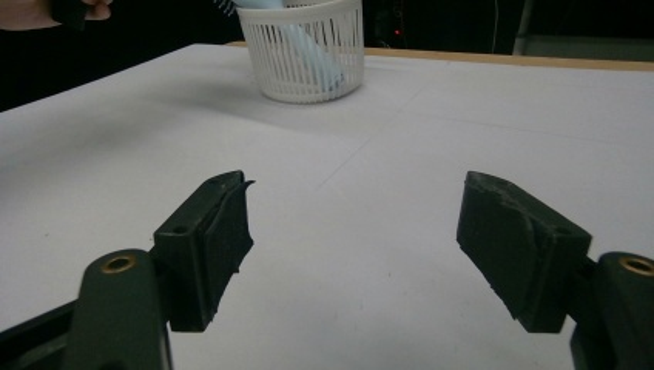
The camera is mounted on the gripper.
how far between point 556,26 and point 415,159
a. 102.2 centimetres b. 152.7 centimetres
b. 152.7 centimetres
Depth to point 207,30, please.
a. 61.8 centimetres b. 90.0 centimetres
b. 90.0 centimetres
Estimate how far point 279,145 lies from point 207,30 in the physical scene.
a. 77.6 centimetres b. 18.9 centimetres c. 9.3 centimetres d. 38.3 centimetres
a. 77.6 centimetres
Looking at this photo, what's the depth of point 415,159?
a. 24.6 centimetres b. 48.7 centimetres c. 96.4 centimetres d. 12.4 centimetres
a. 24.6 centimetres
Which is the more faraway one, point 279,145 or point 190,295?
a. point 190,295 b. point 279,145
b. point 279,145
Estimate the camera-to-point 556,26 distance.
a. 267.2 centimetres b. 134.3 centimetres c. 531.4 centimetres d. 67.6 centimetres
b. 134.3 centimetres
